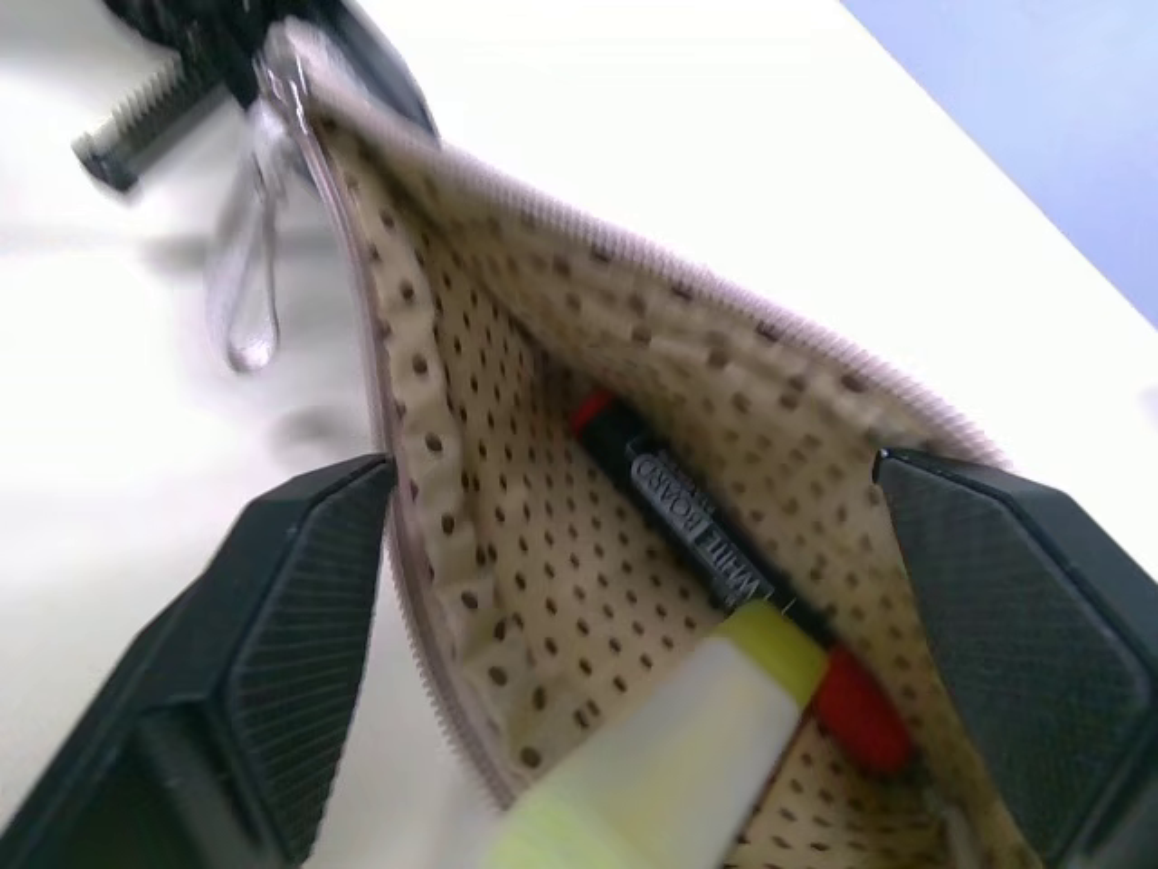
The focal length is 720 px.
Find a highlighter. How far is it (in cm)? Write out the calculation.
Pixel: (601, 415)
Opposite edges: (719, 608), (769, 564)
Size in the image = √((769 − 719)² + (608 − 564)²) = 67 px
Physical size ≈ 1.6 cm
Depth = focal length × physical size / size in the image = 720 × 1.6 / 67 = 17.2 cm
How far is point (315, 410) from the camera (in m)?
0.19
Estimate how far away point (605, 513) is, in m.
0.18
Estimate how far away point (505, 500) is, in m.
0.15
